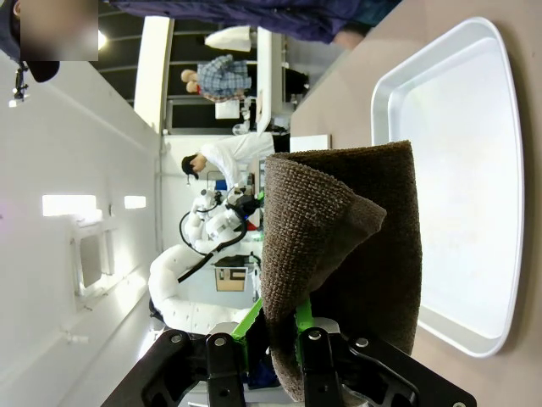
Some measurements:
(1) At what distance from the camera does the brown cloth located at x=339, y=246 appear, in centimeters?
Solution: It's roughly 11.8 cm from the lens.
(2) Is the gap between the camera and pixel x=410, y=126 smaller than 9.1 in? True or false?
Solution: False
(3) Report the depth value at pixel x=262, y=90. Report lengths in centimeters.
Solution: Its depth is about 203.8 cm.
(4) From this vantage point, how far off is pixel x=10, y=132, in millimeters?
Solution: The camera is 1565 mm from pixel x=10, y=132.
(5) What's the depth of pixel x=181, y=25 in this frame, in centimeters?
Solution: The depth is 572.8 cm.
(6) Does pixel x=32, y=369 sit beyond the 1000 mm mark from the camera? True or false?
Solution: True
